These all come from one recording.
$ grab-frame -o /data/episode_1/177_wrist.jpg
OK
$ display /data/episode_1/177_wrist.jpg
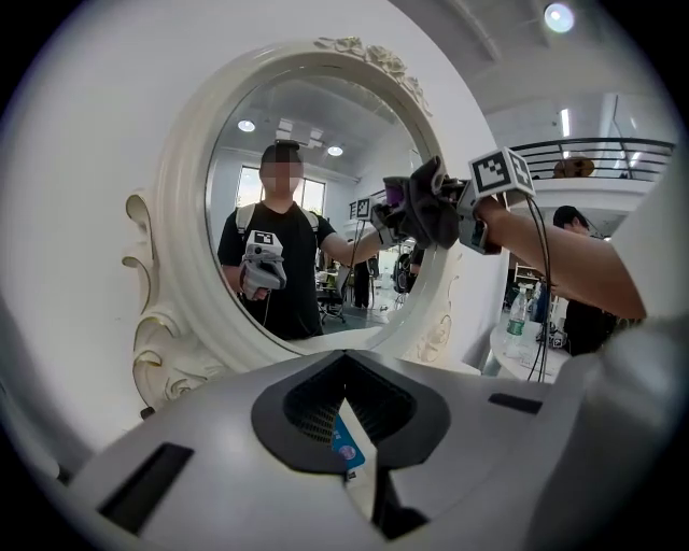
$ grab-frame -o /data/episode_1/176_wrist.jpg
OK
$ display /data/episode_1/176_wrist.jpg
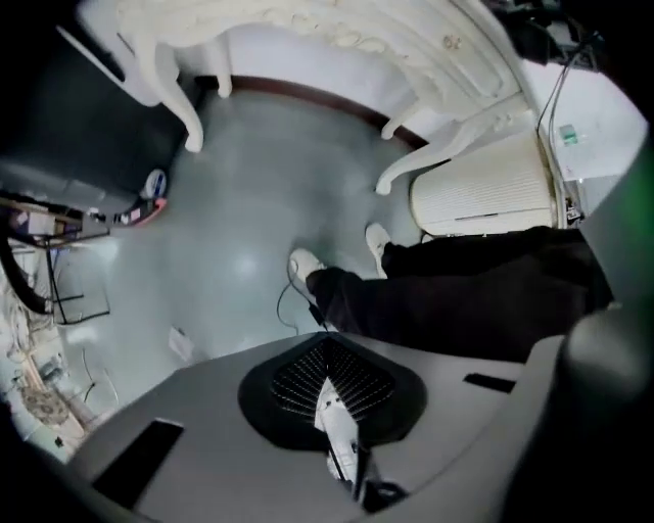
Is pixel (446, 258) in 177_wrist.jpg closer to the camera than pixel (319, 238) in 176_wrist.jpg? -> Yep.
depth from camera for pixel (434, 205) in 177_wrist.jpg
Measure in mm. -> 273 mm.
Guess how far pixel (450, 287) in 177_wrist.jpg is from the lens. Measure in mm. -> 372 mm.
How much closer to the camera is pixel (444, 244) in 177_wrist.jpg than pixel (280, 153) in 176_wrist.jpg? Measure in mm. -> 316 mm.
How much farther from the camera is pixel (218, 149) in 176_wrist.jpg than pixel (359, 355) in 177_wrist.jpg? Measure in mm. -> 422 mm.
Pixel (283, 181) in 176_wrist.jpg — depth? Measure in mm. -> 627 mm.
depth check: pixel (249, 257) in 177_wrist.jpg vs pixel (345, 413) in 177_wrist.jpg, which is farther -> Pixel (249, 257) in 177_wrist.jpg.
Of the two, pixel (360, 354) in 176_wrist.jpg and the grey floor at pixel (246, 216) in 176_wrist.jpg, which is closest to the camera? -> Pixel (360, 354) in 176_wrist.jpg.
